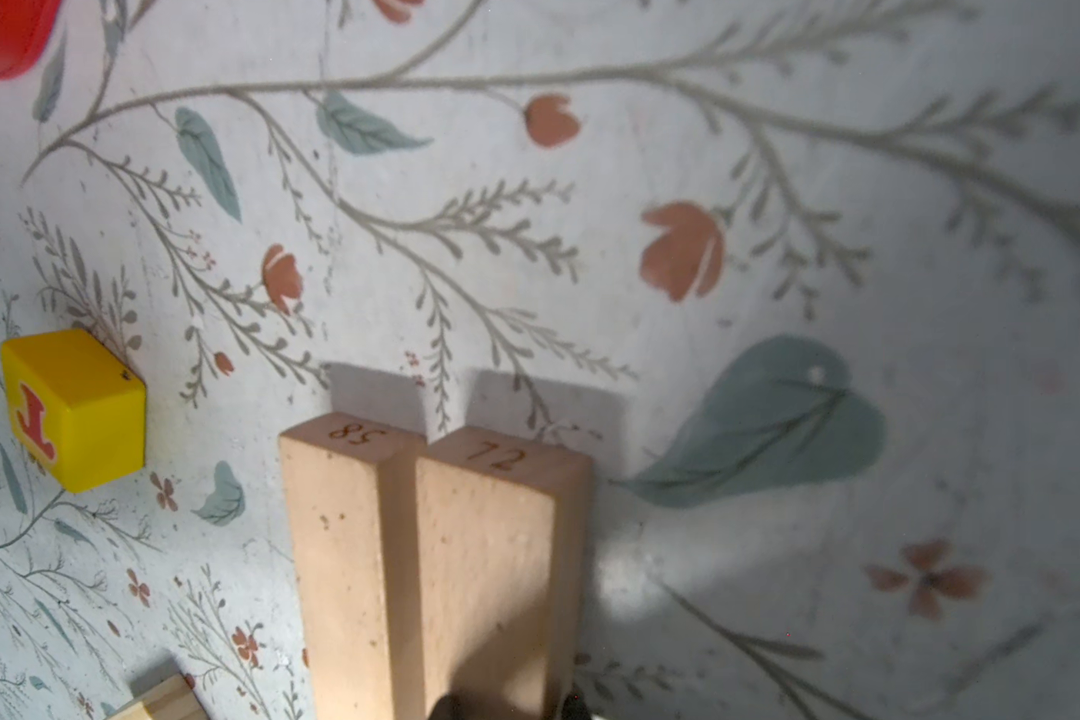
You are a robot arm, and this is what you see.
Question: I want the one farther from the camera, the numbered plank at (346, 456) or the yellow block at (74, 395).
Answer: The yellow block is further away.

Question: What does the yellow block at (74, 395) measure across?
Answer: I'd say 36 millimetres.

